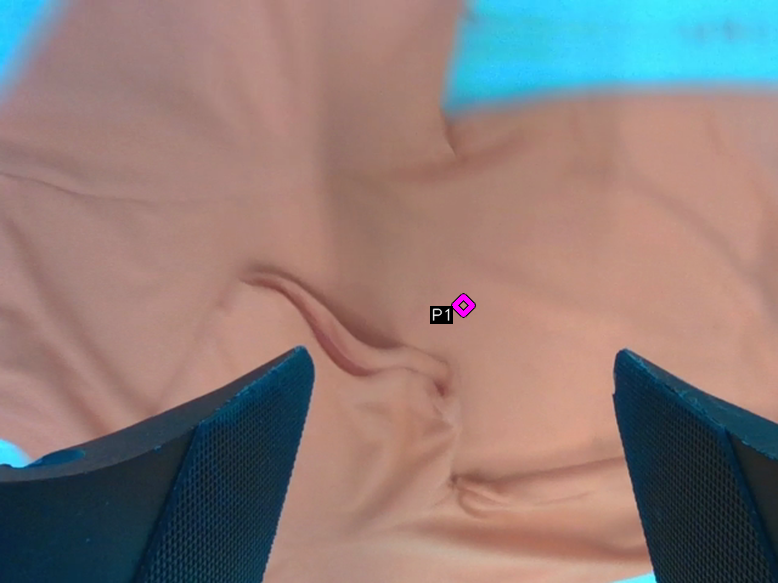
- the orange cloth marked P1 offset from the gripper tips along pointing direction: 10.5 cm
